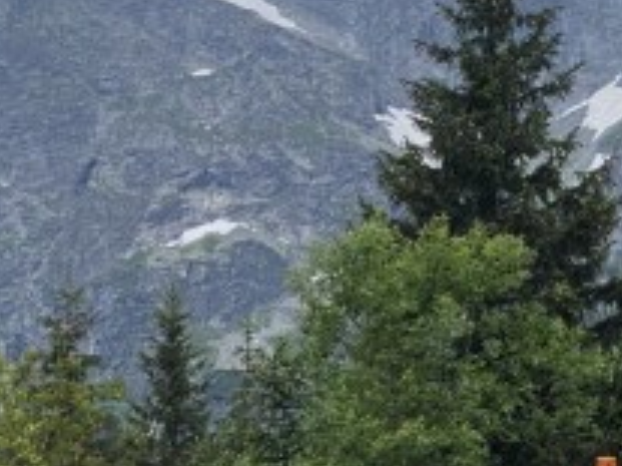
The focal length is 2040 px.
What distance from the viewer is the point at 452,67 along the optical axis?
116 ft

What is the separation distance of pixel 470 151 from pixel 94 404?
1722 centimetres

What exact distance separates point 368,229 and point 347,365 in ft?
6.52

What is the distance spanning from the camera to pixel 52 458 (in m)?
45.1

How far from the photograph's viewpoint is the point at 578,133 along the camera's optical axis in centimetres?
3440

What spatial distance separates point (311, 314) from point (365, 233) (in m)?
1.51

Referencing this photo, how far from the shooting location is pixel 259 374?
27401mm

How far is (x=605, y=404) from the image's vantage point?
3191 centimetres

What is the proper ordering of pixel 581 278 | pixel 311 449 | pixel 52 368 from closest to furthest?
pixel 311 449
pixel 581 278
pixel 52 368

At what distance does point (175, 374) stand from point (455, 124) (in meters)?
27.8

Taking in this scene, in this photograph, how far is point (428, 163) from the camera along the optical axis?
34.5 meters

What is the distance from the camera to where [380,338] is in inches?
1166

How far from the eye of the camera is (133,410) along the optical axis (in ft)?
194

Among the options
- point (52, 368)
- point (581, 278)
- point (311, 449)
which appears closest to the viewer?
point (311, 449)

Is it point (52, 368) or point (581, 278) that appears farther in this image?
point (52, 368)

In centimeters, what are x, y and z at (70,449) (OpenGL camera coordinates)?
(-509, -462, -4455)

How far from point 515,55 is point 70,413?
17.1 metres

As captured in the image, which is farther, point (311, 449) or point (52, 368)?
point (52, 368)

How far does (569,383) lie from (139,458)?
30.7 meters

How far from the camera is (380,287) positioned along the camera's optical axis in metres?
29.4

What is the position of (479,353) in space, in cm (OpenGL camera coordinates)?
(257, -184, -3115)

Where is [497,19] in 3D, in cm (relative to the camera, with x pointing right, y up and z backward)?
(323, 371, -3528)
